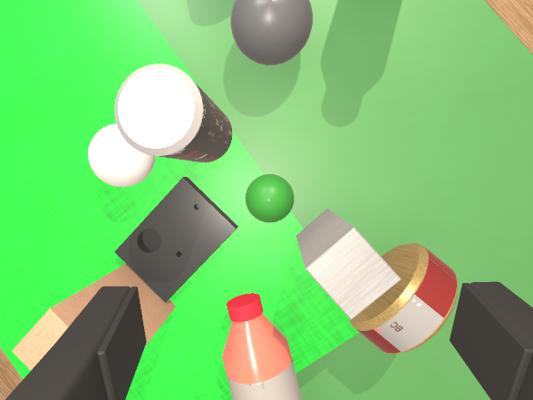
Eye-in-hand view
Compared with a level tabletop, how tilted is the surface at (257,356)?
around 33 degrees
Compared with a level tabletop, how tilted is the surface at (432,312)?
around 11 degrees
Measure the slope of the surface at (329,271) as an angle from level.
around 0 degrees
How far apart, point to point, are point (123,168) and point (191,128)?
around 11.5 centimeters
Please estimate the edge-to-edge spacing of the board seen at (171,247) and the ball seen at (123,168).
around 2.4 centimeters
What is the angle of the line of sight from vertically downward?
around 5 degrees
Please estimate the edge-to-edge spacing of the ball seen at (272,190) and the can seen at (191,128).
around 3.7 centimeters
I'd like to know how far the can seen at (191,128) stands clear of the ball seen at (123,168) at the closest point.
around 1.8 centimeters
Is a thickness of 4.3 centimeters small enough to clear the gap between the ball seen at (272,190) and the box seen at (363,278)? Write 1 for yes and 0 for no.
0
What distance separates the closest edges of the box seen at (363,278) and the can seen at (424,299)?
around 2.2 centimeters
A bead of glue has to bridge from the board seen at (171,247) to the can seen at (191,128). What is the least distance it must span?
around 1.7 centimeters
